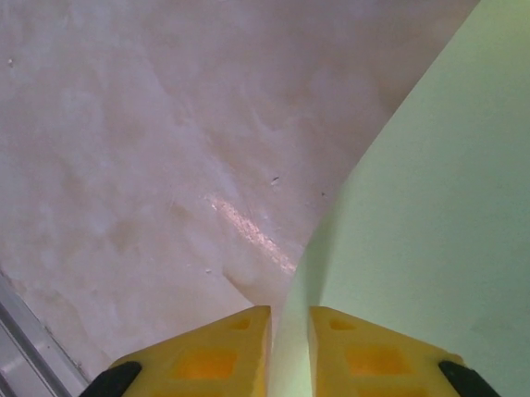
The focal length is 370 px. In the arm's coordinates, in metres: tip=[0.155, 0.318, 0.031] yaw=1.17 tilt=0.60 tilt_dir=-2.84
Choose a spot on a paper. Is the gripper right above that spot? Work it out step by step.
Paper: at (449, 242)
Where the gripper would land: (320, 298)
Offset right in the image ≈ 0.038 m
Offset up in the image ≈ 0.019 m
Image right, in the arm's axes = (cos(yaw), sin(yaw)) = (cos(1.17), sin(1.17)) = (0.390, 0.921)
Image up, in the arm's axes = (-sin(yaw), cos(yaw)) = (-0.921, 0.390)
Move = offset right * image right + offset up * image up = 0.038 * (0.390, 0.921) + 0.019 * (-0.921, 0.390) = (-0.003, 0.042) m
Target = tip + move = (0.155, 0.318) + (-0.003, 0.042) = (0.152, 0.360) m
Distance to move = sqrt((-0.003)^2 + 0.042^2) = 0.042 m
Lined up (within 0.02 m)? 0.042 >= 0.02, so no
